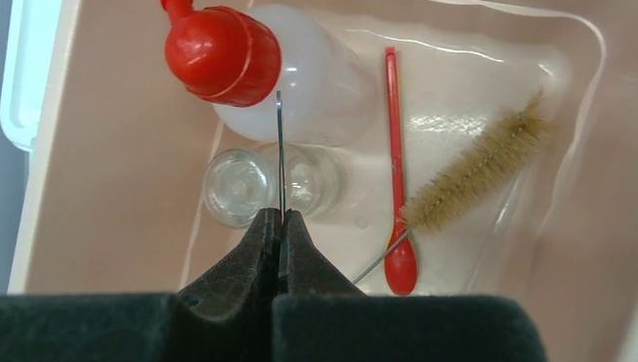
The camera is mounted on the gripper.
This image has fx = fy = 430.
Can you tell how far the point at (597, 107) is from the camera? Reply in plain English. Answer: 0.176 metres from the camera.
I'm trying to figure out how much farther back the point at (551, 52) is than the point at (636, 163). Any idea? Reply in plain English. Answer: The point at (551, 52) sits 0.092 metres further back.
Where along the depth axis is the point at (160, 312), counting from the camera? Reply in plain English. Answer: 0.033 metres or so.
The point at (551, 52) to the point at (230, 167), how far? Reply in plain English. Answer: I get 0.167 metres.
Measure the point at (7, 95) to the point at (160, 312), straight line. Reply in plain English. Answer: Roughly 0.434 metres in a straight line.
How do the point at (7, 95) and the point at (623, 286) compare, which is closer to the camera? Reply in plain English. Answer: That's the point at (623, 286).
